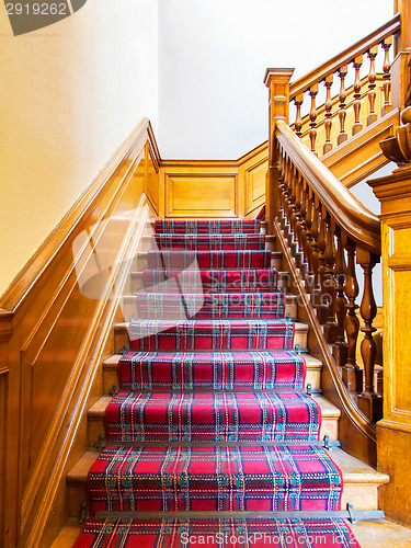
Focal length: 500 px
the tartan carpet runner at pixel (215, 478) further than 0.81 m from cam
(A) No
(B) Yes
B
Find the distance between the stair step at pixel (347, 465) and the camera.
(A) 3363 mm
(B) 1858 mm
B
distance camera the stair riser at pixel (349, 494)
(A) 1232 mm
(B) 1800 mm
B
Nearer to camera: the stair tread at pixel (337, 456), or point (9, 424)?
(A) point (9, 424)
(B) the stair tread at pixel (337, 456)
A
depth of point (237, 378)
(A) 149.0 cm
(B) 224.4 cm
B
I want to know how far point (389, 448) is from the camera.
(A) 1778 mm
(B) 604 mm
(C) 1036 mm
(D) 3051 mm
A
